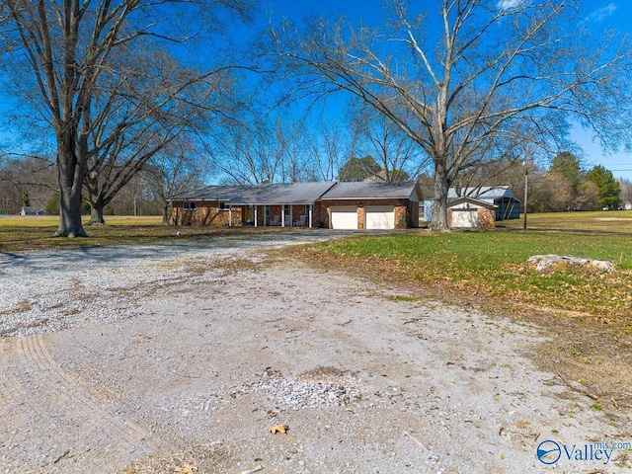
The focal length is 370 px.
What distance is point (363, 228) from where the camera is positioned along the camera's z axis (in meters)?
28.5

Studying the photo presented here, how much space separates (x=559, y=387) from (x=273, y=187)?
32847mm

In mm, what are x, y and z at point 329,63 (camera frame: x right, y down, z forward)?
(631, -8198, 17625)

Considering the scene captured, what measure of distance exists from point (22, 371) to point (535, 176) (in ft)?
178

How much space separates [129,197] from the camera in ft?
207

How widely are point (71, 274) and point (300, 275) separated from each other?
4.96m

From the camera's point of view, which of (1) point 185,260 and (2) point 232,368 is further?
(1) point 185,260

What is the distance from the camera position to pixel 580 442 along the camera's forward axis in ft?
7.46

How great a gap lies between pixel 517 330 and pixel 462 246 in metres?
9.12

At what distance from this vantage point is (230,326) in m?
4.58

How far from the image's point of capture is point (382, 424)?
2.46 metres

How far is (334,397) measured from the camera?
2.81 m

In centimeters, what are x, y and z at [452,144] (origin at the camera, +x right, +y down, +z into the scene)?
(1098, -741, 2991)

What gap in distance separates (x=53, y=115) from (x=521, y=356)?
18.9 metres

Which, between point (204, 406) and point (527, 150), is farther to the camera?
point (527, 150)

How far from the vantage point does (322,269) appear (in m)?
9.27

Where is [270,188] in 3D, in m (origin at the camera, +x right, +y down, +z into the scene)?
(-4.26, -4.54, 34.59)

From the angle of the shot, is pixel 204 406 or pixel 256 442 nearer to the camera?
pixel 256 442

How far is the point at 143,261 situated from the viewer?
1020cm

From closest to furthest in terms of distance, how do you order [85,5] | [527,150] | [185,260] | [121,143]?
[185,260] < [85,5] < [527,150] < [121,143]

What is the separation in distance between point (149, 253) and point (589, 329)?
37.8ft

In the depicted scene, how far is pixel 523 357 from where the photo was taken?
3.61 metres

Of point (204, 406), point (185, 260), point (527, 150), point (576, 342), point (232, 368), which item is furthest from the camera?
point (527, 150)
